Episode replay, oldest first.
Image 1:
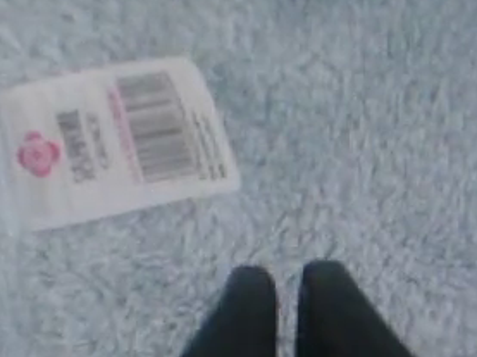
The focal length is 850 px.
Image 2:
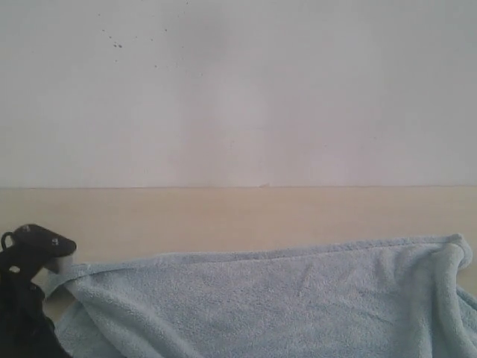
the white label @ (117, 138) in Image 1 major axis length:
0.045 meters
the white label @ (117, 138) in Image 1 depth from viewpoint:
0.180 meters
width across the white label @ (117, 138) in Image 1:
0.031 meters
